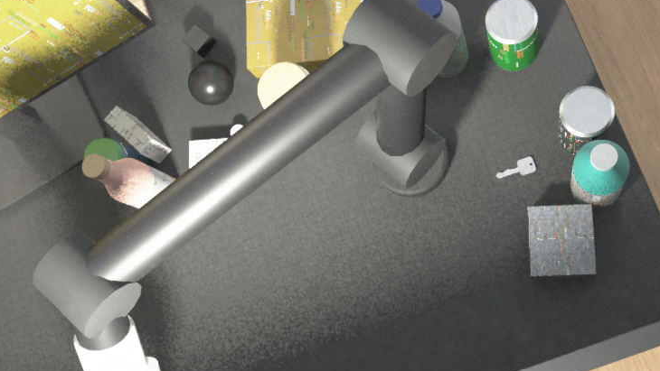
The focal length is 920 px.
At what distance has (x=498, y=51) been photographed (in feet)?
3.97

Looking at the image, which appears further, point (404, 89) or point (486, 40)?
point (486, 40)

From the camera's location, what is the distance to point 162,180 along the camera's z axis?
50.09 inches

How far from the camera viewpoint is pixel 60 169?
4.585ft

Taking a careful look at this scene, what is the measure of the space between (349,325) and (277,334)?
10.4cm

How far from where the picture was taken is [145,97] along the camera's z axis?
1.40 meters

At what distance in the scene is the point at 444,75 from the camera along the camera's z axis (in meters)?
1.29

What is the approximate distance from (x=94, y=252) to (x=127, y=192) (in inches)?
9.12

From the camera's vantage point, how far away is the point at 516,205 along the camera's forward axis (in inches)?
48.87

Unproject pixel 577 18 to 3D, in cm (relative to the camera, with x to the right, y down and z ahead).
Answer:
(58.3, -39.4, 214.3)

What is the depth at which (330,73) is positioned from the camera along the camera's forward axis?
915 millimetres

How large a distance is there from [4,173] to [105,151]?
234 mm

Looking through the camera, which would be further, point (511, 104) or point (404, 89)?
point (511, 104)

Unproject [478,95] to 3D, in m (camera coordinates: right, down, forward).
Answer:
(0.209, -0.127, 1.281)

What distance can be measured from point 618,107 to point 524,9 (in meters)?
1.01

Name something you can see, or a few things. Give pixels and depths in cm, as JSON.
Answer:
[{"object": "box", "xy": [561, 242], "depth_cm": 117.0}, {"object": "key", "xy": [521, 168], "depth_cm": 124.5}, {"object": "cube", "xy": [199, 41], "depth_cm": 135.9}, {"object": "can", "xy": [513, 32], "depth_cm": 116.1}]

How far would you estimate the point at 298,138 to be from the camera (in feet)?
3.05
